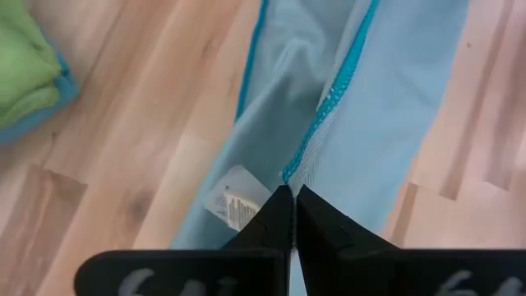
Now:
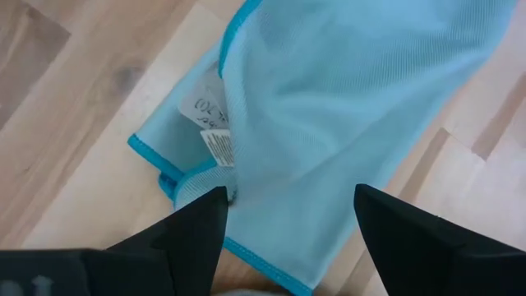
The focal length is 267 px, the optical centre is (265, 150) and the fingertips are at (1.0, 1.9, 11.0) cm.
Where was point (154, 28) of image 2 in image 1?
[153, 161]
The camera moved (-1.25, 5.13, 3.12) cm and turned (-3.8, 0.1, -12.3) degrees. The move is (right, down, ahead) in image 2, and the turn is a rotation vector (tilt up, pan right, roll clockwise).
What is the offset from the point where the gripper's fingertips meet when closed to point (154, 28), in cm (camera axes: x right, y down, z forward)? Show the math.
Same point in image 1: (153, 161)
Lens distortion: small
Without the rotation = (153, 161) rotated by (3.8, -0.1, 12.3) degrees = (154, 119)
Disparity in y = 119 - 28 = 91 px
Pixels from centre = 119 - 150 = -31 px
Depth = (focal length * move down - pixels from centre * move ahead) / disparity = (267 * 5.13 - (-31) * 3.12) / 91 = (1369.71 - (-96.72)) / 91 = 1466.43 / 91 = 16.1 cm
Right of the camera = (x - centre x) * depth / focal length = (154 - 265) * 16.1 / 267 = -6.7 cm
Down from the camera = (y - centre y) * depth / focal length = (28 - 150) * 16.1 / 267 = -7.4 cm
From the fingertips = (right, down, depth) - fingertips = (-6.7, -7.4, 16.1) - (1.0, 1.9, 11.0) = (-7.7, -9.3, 5.1) cm
Between the fingers? no
